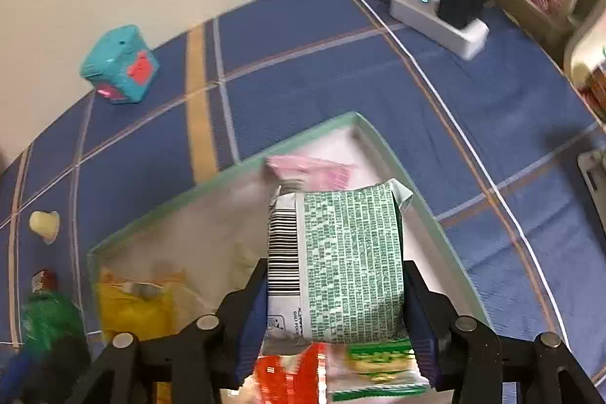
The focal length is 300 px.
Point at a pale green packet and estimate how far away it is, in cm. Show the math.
Pixel: (334, 244)
Opposite edges: (268, 258), (401, 262)
Apparent size = √((401 − 268)² + (262 − 258)²) = 133 px
Real size ≈ 4.8 cm
Depth = focal length × real size ÷ apparent size = 300 × 4.8 ÷ 133 = 10.8 cm
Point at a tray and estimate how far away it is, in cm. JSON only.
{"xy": [202, 229], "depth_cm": 24.3}
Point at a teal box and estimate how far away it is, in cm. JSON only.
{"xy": [121, 67], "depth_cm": 27.5}
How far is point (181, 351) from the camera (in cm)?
6.2
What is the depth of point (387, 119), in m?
0.27
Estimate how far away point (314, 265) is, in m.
0.10
